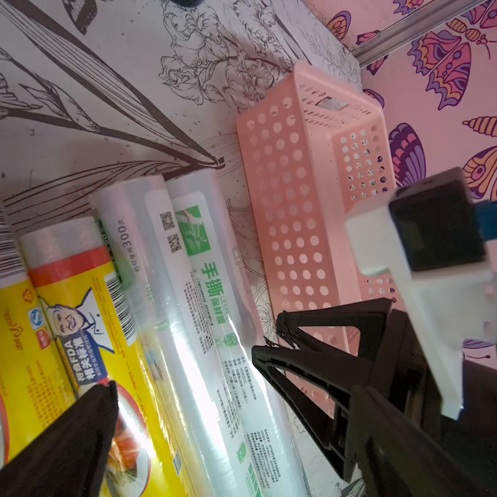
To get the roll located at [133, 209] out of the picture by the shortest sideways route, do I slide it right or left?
left
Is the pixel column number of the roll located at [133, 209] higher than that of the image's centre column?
no
